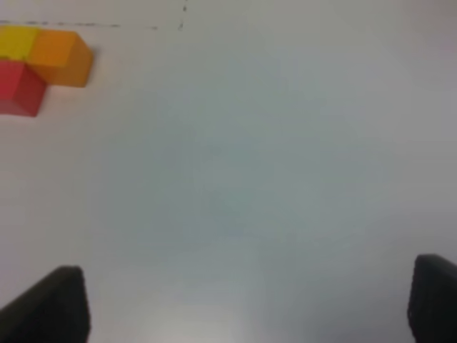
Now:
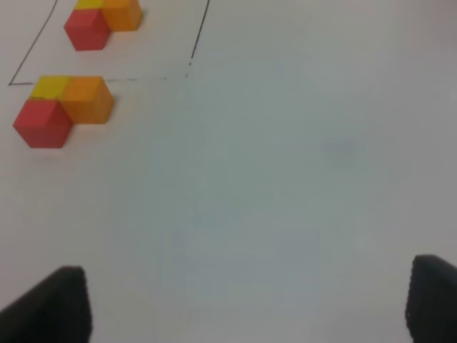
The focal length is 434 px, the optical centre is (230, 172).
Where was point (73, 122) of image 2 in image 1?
[47, 83]
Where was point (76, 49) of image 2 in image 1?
out of view
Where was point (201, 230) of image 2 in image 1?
[193, 236]
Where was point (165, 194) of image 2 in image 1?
[154, 188]
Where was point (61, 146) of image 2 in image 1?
[34, 115]
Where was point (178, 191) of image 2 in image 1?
[169, 184]
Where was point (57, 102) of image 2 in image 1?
[25, 65]
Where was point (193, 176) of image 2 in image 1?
[185, 167]
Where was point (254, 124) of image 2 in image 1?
[258, 101]
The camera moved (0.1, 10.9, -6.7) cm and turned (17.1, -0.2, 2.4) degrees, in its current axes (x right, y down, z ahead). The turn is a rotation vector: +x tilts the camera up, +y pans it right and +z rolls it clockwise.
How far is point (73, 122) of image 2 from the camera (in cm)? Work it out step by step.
In image 1: (47, 83)
Lens distortion: small
With the camera's turn undone = (47, 83) rotated by (-17.1, 0.2, -2.4) degrees = (50, 221)
Disparity in y = 221 - 122 = 99 px
Pixels from centre = 221 - 172 = 49 px
Depth = (focal length * move down - pixels from centre * move ahead) / disparity = (434 * 10.9 - 49 * (-6.7)) / 99 = (4730.6 - (-328.3)) / 99 = 5058.9 / 99 = 51.1 cm
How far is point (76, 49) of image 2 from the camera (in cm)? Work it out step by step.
In image 1: out of view, so can't triangulate
Depth ~ 60.1 cm
